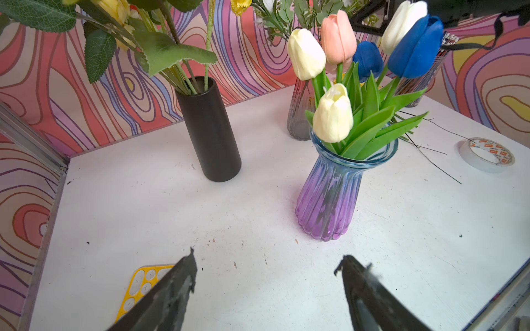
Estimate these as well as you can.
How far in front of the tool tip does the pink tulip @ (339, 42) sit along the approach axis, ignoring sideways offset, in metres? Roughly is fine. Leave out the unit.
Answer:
0.15
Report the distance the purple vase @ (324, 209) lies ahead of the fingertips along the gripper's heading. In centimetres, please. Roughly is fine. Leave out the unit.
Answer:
17
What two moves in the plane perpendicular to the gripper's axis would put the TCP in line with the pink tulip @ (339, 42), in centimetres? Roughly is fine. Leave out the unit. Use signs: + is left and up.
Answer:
(-7, 11)
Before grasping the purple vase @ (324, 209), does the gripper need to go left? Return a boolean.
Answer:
false
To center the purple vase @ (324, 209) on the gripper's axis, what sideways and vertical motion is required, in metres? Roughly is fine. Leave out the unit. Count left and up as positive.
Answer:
(-0.09, -0.11)
